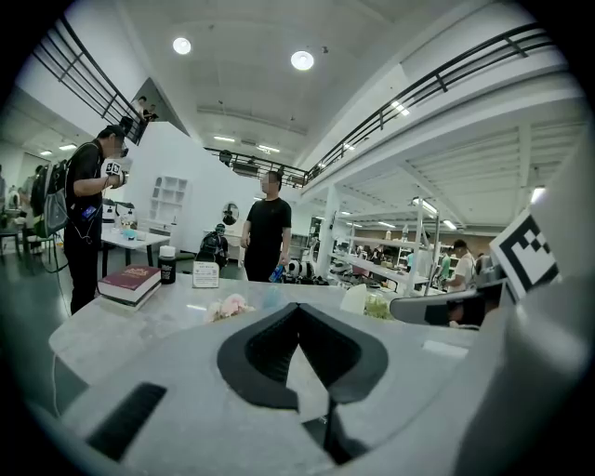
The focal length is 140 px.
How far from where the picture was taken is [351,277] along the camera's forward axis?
2.29 m

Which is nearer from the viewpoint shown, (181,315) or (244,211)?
(181,315)

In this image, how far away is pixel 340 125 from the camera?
3.96 metres

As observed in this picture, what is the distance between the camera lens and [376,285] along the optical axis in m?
2.12

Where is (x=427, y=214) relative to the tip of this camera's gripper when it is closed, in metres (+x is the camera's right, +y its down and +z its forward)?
(1.590, -0.290, 1.259)

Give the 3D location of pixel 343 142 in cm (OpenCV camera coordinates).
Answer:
(121.4, -243.3, 327.9)

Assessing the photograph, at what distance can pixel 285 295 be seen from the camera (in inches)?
26.21

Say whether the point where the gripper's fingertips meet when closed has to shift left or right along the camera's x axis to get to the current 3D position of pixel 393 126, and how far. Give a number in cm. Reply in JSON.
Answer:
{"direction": "right", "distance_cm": 132.7}

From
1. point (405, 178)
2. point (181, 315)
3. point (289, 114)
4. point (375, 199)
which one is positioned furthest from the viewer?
point (289, 114)

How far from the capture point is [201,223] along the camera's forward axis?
3007 mm

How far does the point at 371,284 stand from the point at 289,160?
8.47 metres

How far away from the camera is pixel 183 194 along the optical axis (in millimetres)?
2773

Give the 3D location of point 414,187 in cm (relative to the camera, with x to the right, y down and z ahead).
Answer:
(277.0, -110.2, 270.1)

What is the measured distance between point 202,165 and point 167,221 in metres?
1.66

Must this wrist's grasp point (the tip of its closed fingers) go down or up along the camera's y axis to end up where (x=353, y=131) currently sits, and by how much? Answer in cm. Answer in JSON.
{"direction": "up", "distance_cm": 251.0}

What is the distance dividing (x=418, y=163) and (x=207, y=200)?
14.890ft

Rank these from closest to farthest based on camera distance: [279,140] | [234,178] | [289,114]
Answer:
[234,178] < [289,114] < [279,140]

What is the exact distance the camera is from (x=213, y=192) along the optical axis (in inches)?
123.39

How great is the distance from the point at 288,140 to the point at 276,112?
6.370ft

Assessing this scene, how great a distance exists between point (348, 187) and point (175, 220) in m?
4.55

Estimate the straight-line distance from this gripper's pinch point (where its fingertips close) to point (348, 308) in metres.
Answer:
0.31

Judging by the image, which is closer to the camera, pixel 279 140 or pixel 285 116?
pixel 285 116

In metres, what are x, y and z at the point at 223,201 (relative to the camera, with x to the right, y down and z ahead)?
(-1.884, -0.814, 3.259)

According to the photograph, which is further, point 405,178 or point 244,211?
point 244,211

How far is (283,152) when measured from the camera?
773.6cm

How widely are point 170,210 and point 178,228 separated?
49.6cm

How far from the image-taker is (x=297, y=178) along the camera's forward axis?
5628 millimetres
